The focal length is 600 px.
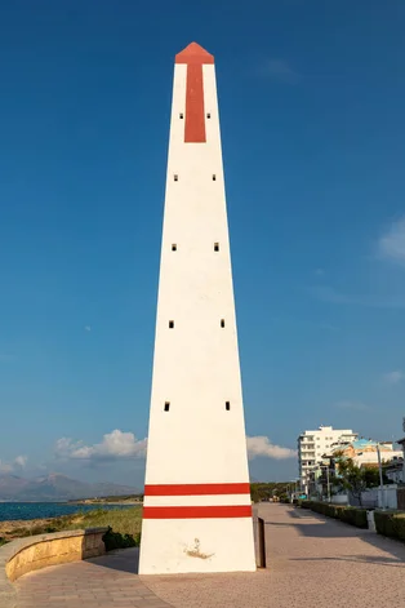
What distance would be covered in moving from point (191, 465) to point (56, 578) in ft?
14.0

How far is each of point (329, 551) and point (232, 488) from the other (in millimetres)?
6659

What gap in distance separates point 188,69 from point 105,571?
15686mm

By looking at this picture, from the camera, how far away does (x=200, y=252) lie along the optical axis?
17.6 m

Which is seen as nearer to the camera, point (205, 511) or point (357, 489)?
point (205, 511)

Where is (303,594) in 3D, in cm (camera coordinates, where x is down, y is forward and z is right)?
(591, 1218, 207)

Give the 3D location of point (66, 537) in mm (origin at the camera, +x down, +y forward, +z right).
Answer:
(6504, 16764, -3790)

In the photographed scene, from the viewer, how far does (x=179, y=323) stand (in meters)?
17.0

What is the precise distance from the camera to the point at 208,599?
11.7 meters

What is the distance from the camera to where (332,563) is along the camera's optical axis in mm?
17188

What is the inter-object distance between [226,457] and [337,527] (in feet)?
65.9

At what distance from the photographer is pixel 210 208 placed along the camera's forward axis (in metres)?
18.1

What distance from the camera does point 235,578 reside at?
14.3m

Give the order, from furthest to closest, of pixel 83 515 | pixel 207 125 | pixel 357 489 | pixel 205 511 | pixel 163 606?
pixel 357 489, pixel 83 515, pixel 207 125, pixel 205 511, pixel 163 606

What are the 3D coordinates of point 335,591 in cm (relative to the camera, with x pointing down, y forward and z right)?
(600, 1247, 279)

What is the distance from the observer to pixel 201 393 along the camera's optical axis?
16448 mm

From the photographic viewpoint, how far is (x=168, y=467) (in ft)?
52.5

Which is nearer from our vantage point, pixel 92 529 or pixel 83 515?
pixel 92 529

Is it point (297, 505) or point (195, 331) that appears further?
point (297, 505)

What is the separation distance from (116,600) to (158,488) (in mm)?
4345

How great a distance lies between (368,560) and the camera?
1748 centimetres

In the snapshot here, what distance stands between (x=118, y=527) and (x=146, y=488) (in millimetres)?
14369

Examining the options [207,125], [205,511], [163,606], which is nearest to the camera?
[163,606]
